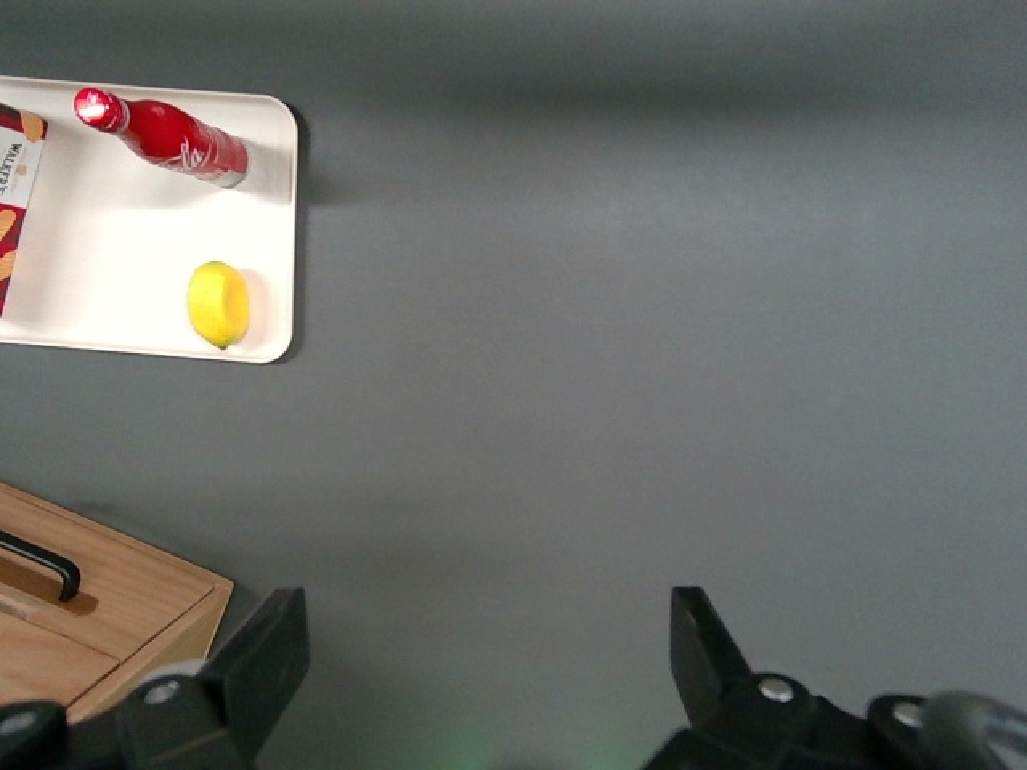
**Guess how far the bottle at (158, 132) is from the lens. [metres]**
0.491 metres

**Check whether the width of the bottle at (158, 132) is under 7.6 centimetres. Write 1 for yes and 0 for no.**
1

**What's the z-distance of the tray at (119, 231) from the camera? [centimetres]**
63.5 centimetres

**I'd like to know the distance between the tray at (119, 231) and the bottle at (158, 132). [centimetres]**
19.5 centimetres

